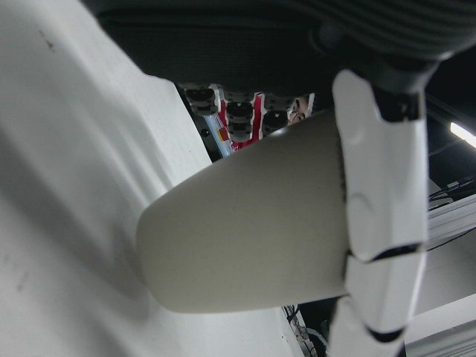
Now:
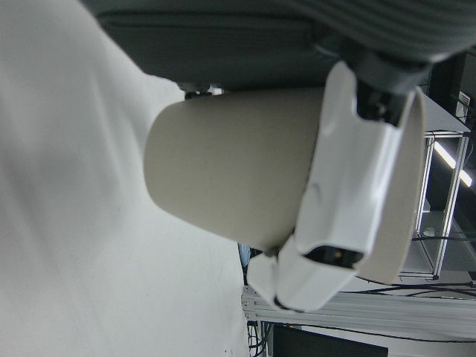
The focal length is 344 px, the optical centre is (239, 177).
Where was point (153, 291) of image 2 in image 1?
[243, 334]
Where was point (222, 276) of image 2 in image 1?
hidden
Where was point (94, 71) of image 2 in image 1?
[144, 183]
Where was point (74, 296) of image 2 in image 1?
out of view
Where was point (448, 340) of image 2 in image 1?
[448, 241]
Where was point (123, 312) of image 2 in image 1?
out of view
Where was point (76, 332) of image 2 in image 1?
out of view
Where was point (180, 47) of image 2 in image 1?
on the gripper
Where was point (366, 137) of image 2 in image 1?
moved
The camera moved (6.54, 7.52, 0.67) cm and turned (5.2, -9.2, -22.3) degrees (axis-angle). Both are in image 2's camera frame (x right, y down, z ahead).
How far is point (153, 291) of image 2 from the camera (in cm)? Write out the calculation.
Match in image 1: (243, 334)
Lens distortion: small
With the camera's turn undone = (243, 334) rotated by (-5.2, 9.2, 22.3) degrees = (229, 373)
Shift in y = 373 − 291 = 82 px
Pixels from centre = 373 − 177 = 196 px
Depth = (focal length × move down − pixels from centre × move ahead) ÷ shift = (344 × 7.52 − 196 × 0.67) ÷ 82 = (2586.88 − 131.32) ÷ 82 = 2455.56 ÷ 82 = 29.9 cm
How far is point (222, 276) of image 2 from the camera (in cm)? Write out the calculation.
Match in image 1: hidden, so can't triangulate
Depth ≈ 52.8 cm
